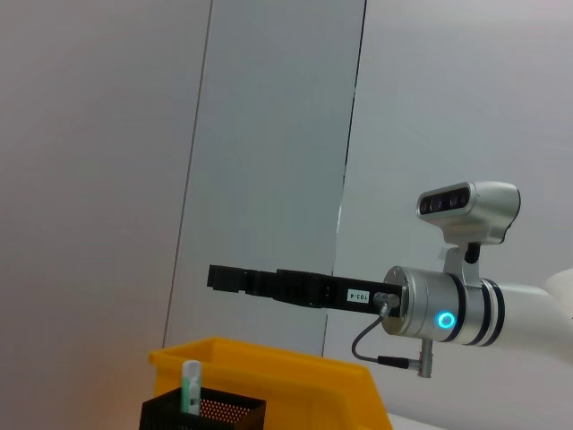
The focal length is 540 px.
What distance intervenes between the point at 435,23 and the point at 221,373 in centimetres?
72.8

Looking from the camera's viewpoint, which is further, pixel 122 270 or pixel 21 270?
pixel 122 270

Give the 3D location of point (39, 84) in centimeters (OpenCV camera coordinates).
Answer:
(-21.3, -11.8, 48.8)

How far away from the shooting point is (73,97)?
51.7cm

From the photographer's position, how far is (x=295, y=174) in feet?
2.808

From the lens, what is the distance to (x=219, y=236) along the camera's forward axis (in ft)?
2.331

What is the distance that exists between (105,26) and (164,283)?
28.3 centimetres

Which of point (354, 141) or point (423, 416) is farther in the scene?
point (354, 141)

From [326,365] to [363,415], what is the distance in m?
0.062

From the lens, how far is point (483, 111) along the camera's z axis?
88.9cm

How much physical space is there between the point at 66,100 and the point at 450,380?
2.270ft

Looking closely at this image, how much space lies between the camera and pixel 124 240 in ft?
1.902

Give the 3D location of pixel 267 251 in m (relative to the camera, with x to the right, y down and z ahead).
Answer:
(-0.020, 0.050, 0.805)

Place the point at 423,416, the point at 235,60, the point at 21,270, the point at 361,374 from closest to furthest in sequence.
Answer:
the point at 21,270 < the point at 361,374 < the point at 235,60 < the point at 423,416

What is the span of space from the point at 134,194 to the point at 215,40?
22.9 cm

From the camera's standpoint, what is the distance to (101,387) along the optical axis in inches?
22.43

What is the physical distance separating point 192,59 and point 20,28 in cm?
21.6

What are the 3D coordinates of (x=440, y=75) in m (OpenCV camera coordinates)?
(0.269, -0.240, 0.929)

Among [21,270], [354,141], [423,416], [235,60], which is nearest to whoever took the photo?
[21,270]

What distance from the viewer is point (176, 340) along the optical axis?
0.658m

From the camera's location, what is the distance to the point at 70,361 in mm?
536

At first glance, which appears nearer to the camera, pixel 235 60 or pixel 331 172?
pixel 235 60

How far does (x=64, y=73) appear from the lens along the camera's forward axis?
1.663ft
